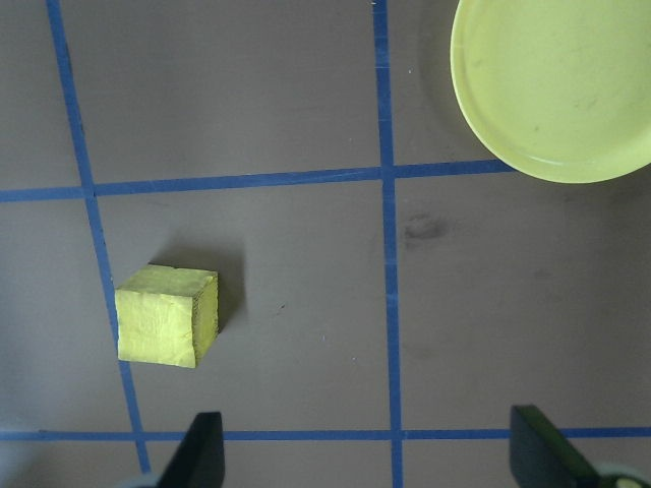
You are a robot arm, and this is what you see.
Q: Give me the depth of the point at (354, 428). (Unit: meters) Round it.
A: 0.43 m
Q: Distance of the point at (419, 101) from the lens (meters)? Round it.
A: 0.35 m
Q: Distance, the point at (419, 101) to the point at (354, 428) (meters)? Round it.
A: 0.29 m
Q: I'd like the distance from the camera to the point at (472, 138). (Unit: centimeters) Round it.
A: 35 cm
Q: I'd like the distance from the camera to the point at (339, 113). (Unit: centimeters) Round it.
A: 36 cm
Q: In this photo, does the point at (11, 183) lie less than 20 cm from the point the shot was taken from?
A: no
